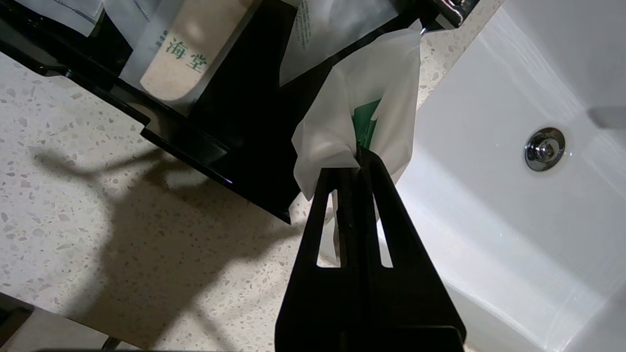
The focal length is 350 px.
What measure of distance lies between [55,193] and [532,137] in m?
0.477

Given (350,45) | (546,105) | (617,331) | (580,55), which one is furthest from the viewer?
(617,331)

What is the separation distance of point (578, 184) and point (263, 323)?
0.445 meters

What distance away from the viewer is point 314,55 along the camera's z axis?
18.3 centimetres

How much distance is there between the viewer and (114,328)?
0.245 meters

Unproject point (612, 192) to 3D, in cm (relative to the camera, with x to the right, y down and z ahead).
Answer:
(40.6, 2.2, 45.8)

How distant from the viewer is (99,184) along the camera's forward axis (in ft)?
0.708

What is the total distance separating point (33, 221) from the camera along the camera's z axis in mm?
216

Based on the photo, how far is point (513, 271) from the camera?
1.547 feet

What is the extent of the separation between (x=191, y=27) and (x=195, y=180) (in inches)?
3.62

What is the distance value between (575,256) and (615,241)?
0.057 meters

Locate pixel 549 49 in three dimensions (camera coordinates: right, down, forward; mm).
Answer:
(230, -123, 331)

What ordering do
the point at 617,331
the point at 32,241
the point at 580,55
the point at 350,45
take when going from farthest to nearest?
the point at 617,331
the point at 580,55
the point at 32,241
the point at 350,45

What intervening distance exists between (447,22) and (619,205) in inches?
19.10

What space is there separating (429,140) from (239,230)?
10.01 inches

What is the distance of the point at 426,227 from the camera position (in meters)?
0.423

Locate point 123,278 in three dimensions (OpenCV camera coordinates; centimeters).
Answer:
(-12.7, 6.9, 23.6)

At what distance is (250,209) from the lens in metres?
0.237

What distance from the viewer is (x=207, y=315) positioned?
0.834ft

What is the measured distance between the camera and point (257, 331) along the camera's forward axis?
266 mm

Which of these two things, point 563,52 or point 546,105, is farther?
point 546,105

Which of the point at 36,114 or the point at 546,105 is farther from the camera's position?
the point at 546,105
